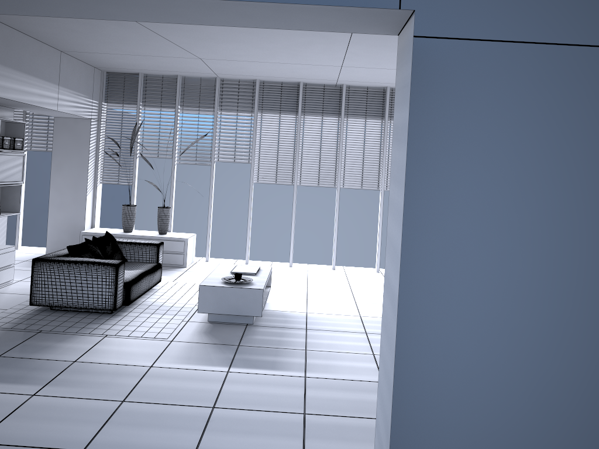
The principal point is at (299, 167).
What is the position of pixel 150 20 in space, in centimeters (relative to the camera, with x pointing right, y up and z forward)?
(-66, 65, 226)

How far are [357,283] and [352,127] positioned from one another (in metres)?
2.57

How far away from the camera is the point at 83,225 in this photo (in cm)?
827

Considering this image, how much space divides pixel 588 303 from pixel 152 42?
553cm

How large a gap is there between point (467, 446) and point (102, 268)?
401cm

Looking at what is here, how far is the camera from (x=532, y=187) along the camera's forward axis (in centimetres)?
226

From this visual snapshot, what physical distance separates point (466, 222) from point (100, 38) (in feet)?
17.7

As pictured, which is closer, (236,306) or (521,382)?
(521,382)

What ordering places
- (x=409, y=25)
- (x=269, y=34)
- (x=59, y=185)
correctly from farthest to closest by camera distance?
(x=59, y=185) > (x=269, y=34) > (x=409, y=25)

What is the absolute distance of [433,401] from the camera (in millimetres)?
2262

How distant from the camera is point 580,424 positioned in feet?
7.38

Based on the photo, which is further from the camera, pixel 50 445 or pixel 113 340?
pixel 113 340

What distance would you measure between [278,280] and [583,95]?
5680 mm

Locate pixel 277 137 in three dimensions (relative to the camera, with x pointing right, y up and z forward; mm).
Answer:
(-366, 493, 8603)

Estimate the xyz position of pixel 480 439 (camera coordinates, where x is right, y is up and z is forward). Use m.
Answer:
(0.79, -1.19, 2.26)

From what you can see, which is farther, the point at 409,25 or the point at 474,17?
the point at 474,17

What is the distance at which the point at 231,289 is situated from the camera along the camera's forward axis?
17.0ft

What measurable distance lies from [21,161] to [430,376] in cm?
639

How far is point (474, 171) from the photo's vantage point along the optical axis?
2.26m

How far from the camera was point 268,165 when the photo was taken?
8609mm

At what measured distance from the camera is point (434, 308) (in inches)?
89.1

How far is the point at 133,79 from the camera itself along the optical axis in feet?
29.1

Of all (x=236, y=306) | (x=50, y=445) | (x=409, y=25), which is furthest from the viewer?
(x=236, y=306)
